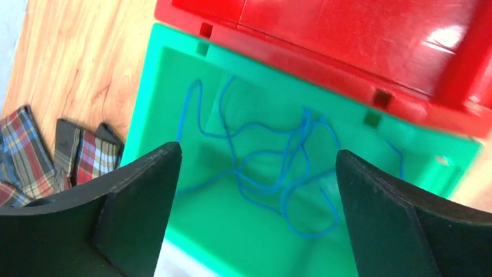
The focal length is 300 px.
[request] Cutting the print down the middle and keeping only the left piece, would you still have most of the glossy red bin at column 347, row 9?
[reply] no
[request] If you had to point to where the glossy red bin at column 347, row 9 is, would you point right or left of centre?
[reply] right
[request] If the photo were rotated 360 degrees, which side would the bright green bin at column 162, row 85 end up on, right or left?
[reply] left
